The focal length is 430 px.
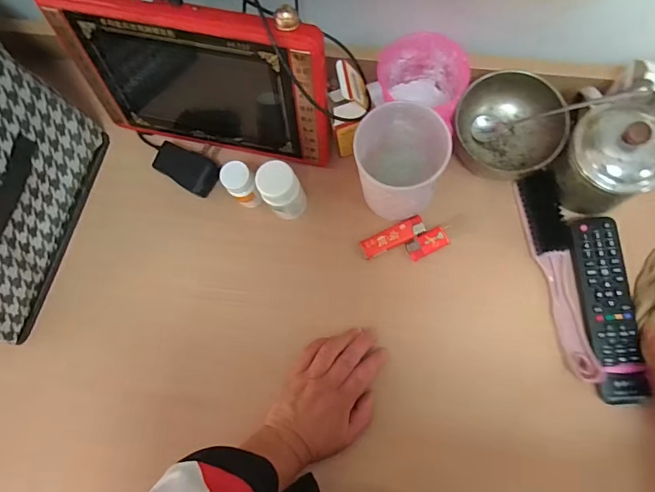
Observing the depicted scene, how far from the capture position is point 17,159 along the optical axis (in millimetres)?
471

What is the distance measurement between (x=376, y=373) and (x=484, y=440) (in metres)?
0.14

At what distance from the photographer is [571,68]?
483 mm

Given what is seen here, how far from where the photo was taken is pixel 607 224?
450mm

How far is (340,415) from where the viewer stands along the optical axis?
423mm

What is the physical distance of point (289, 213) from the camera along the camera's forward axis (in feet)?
1.65

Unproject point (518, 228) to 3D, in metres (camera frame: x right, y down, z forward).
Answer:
(0.218, -0.019, 0.469)

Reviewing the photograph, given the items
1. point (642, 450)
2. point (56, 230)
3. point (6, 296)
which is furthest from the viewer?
point (56, 230)

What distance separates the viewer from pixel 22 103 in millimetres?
471

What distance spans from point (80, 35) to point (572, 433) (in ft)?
2.09

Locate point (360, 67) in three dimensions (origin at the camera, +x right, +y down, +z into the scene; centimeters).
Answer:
(3.9, -19.4, 47.5)

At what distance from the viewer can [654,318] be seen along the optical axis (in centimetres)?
41.7

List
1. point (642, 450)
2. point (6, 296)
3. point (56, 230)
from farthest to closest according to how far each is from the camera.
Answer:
1. point (56, 230)
2. point (6, 296)
3. point (642, 450)

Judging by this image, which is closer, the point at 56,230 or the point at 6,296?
the point at 6,296

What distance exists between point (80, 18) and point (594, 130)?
498 mm

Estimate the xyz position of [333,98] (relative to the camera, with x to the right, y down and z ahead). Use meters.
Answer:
(0.008, -0.154, 0.459)

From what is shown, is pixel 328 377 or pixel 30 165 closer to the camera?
pixel 328 377

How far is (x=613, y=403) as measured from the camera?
40.9cm

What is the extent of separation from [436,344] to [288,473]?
8.13 inches

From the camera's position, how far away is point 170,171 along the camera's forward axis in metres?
0.53

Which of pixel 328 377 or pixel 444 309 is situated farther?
pixel 444 309

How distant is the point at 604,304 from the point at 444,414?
207 mm

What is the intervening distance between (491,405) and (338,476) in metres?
0.18
